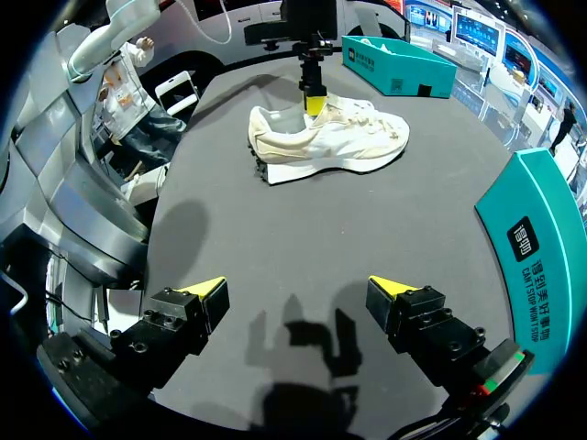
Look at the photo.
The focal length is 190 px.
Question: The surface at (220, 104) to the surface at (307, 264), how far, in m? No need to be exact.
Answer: 0.59 meters

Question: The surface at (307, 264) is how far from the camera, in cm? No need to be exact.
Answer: 25 centimeters

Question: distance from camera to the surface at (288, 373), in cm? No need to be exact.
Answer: 17 centimeters

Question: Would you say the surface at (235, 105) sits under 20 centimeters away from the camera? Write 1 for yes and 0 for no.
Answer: 0

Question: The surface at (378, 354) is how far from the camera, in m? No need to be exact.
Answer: 0.17 meters

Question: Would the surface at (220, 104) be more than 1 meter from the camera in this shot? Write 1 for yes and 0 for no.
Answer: 0

